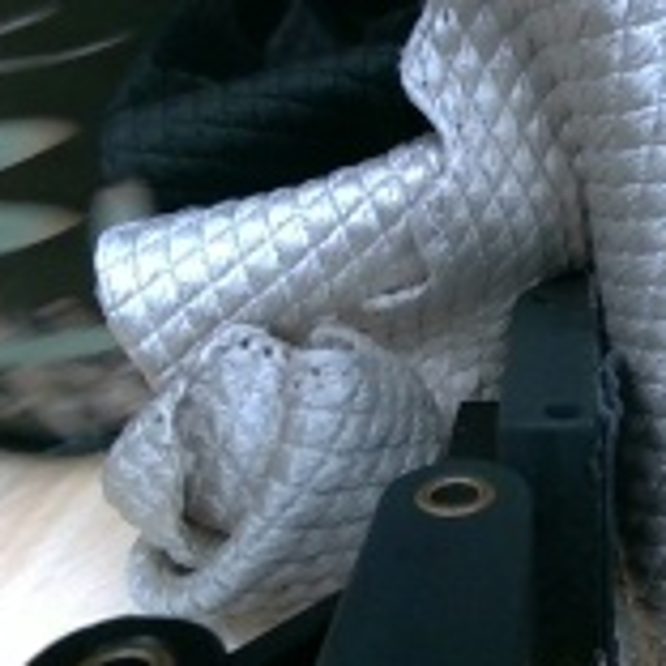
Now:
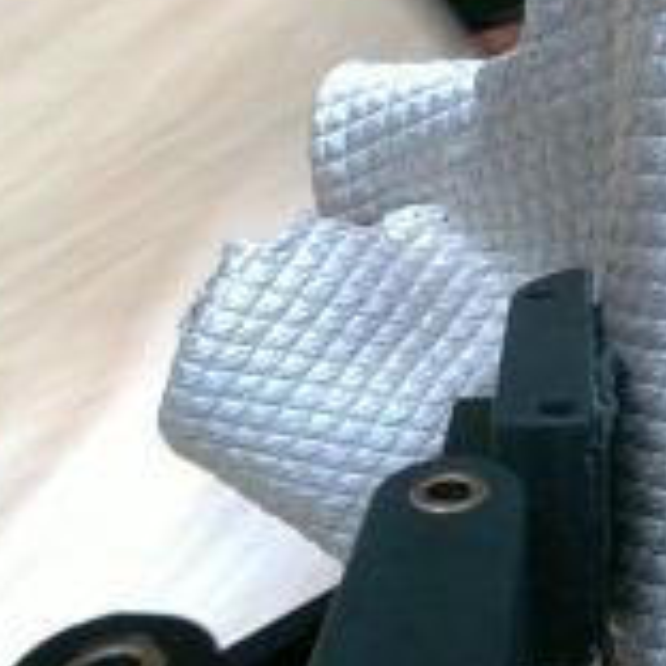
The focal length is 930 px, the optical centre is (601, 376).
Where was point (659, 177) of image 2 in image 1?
moved
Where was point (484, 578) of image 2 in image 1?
on the gripper
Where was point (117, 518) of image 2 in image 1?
out of view
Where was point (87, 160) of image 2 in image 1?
out of view
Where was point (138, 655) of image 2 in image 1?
on the gripper
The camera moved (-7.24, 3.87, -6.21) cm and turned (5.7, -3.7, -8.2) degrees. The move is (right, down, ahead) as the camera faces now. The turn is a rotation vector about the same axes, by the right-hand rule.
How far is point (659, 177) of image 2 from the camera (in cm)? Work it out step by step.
In image 1: it moved, so can't triangulate
Depth ≈ 8.6 cm
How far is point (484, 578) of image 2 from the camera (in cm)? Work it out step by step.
In image 1: it moves with the camera, so can't triangulate
Depth ≈ 6.1 cm
